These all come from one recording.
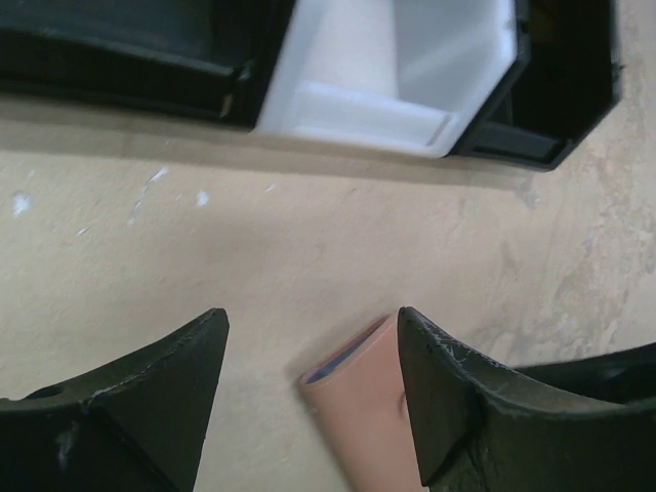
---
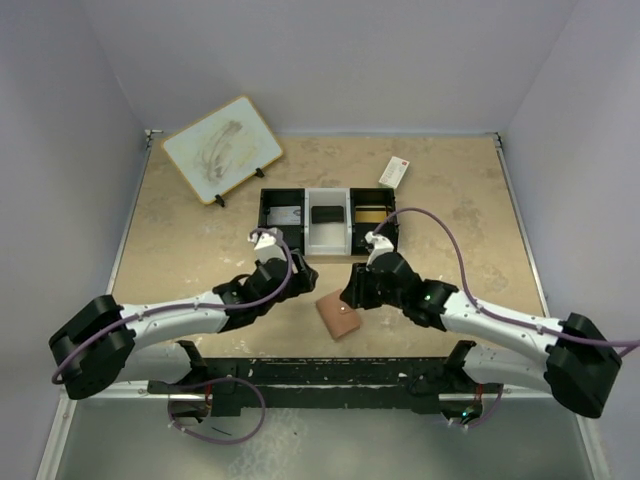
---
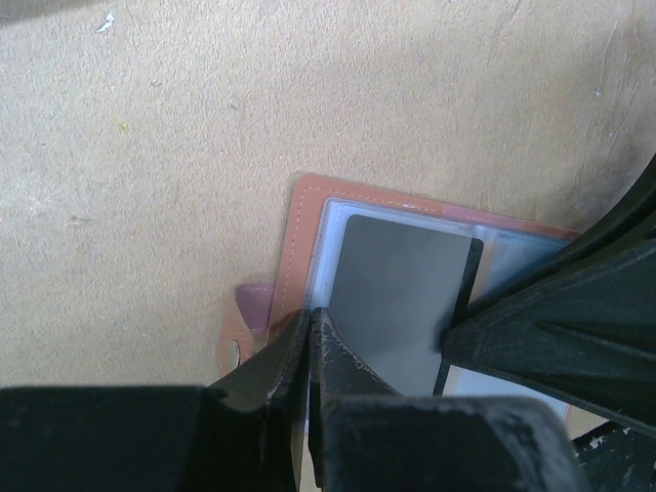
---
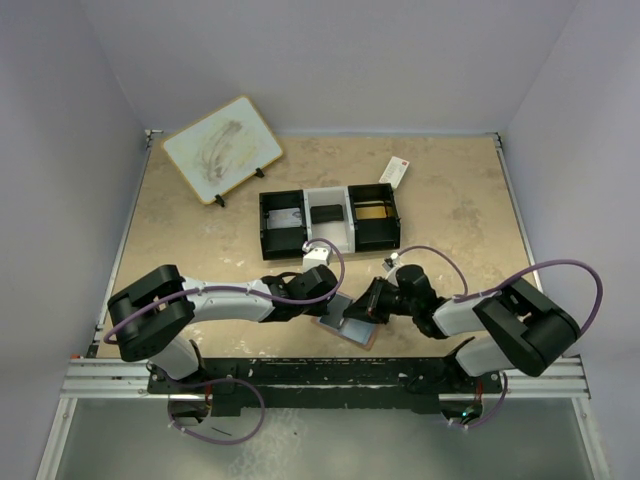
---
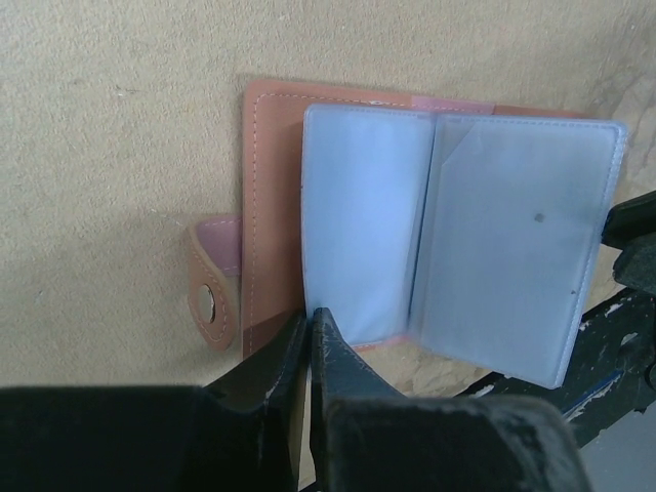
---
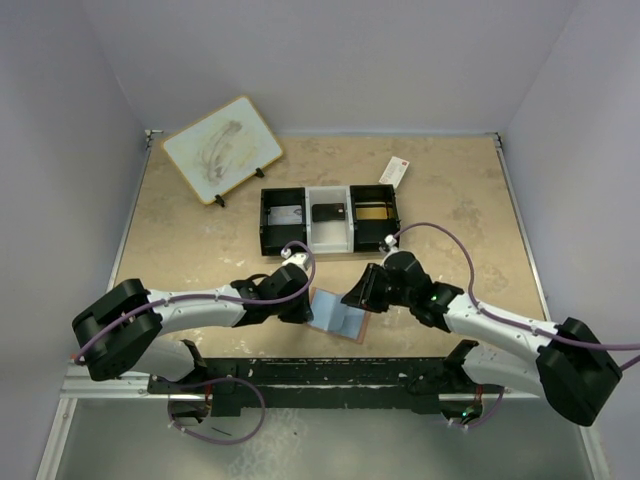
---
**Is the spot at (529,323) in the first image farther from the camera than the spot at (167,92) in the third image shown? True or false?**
true

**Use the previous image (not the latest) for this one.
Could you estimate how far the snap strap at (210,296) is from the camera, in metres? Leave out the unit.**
0.133

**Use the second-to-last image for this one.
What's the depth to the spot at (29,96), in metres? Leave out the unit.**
0.098

